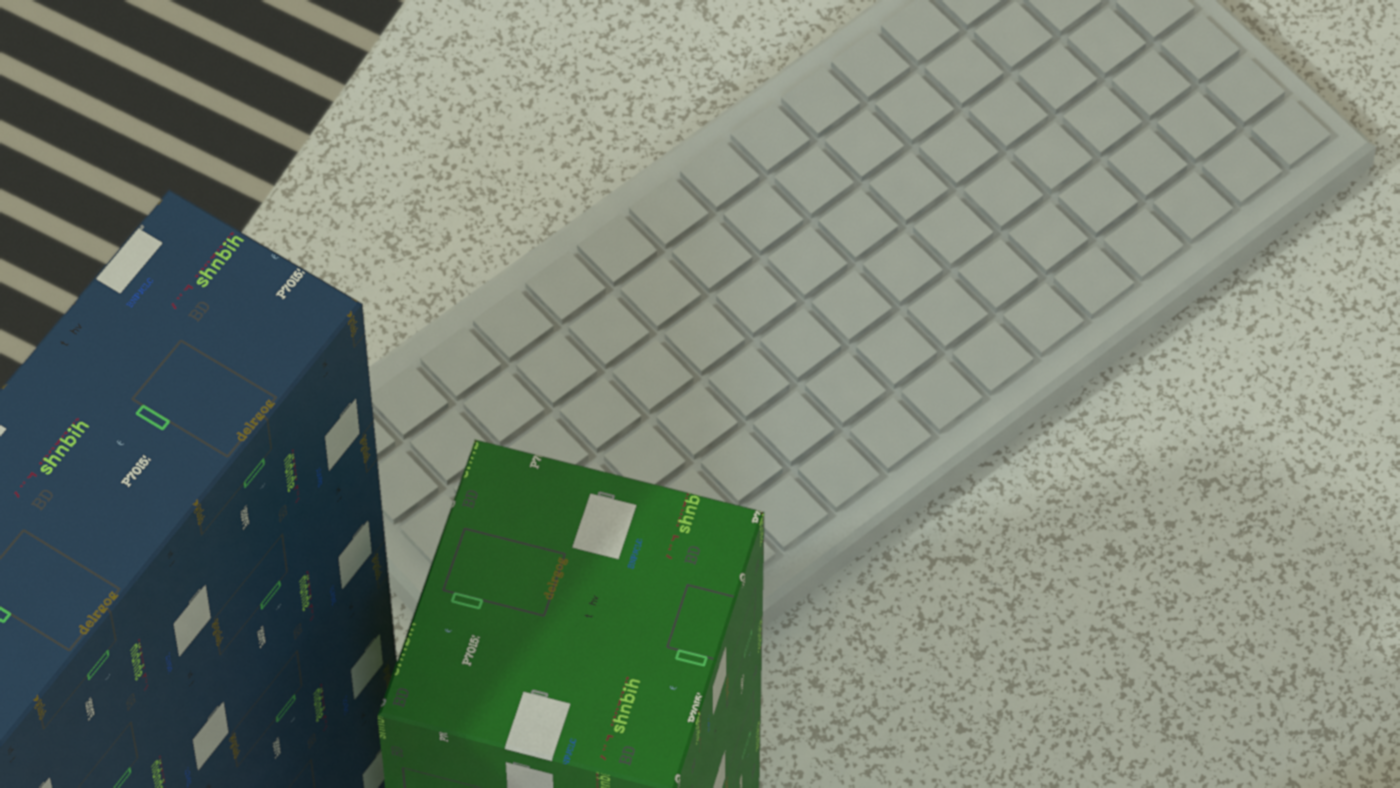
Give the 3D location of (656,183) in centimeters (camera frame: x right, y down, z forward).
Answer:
(-1.2, -6.0, 169.4)

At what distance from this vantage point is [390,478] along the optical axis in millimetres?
1643

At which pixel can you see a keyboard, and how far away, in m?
(871,269), 1.676 m

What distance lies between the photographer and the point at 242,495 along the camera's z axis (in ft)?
4.409

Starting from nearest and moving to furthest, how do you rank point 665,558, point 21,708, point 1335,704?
1. point 21,708
2. point 665,558
3. point 1335,704

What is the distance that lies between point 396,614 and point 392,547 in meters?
0.019

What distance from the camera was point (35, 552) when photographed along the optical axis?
1.316 m

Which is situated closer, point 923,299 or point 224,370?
point 224,370

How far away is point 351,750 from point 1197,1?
37.8 cm

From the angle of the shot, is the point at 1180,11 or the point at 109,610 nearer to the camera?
the point at 109,610

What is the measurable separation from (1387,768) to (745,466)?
194 millimetres

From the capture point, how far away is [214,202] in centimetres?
269.5

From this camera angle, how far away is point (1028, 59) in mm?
1715

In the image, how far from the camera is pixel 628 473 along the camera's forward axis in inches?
64.71

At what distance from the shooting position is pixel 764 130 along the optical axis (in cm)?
169.9

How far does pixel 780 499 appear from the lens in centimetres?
164.0

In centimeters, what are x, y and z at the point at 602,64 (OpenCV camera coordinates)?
(-2.8, -9.6, 173.1)

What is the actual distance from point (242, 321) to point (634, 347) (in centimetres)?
33.2
